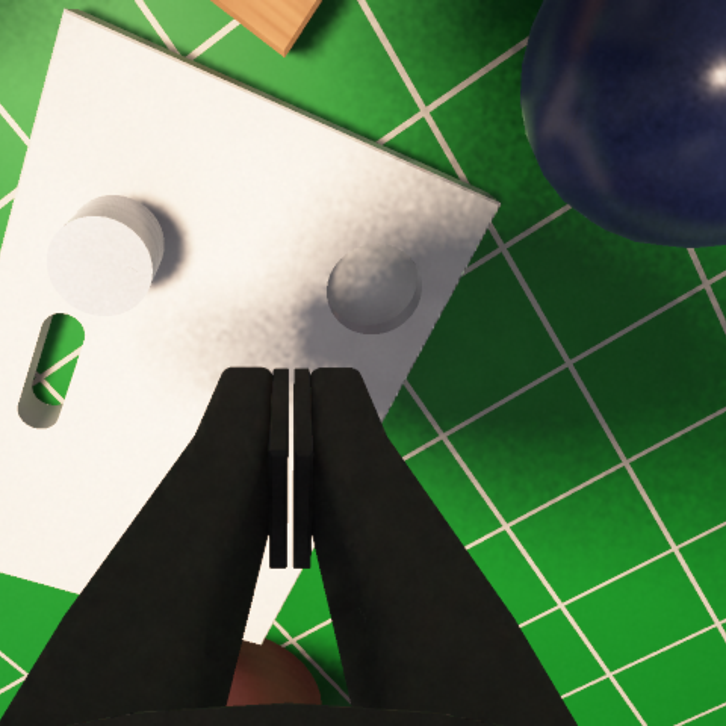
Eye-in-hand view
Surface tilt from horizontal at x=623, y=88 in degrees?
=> 50°
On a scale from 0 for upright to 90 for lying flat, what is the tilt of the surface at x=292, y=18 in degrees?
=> 89°
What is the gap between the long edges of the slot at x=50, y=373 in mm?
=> 9 millimeters
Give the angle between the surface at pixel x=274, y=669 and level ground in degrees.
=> 89°
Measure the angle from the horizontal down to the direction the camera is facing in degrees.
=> 63°
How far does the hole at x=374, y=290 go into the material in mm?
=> 5 millimeters
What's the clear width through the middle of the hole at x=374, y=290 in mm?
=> 20 millimeters
